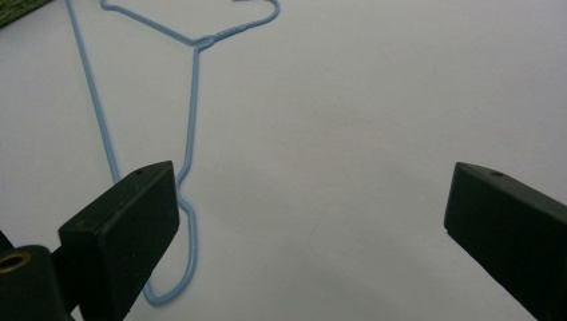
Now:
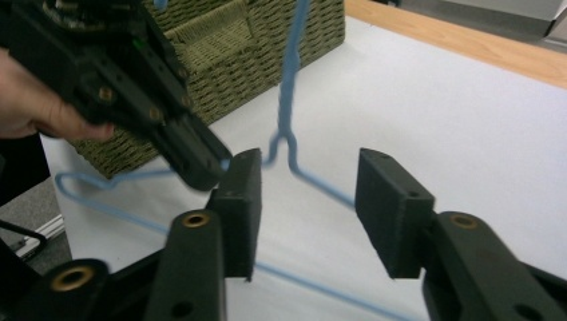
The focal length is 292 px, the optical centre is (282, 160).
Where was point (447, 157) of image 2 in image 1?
out of view
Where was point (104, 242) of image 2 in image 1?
out of view
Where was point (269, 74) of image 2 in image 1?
out of view
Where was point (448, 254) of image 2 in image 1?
on the gripper
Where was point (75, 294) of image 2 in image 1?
on the gripper
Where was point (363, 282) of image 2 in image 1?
[218, 70]
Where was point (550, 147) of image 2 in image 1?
out of view
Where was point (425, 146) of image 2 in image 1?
out of view
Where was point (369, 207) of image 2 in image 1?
on the gripper
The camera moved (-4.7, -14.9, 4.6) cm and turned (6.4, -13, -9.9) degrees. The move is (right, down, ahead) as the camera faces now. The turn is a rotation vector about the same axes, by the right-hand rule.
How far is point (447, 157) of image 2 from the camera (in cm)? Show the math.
In image 1: out of view, so can't triangulate
Depth by eye ≈ 28.2 cm
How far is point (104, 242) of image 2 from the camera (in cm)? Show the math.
In image 1: out of view, so can't triangulate
Depth by eye ≈ 28.8 cm
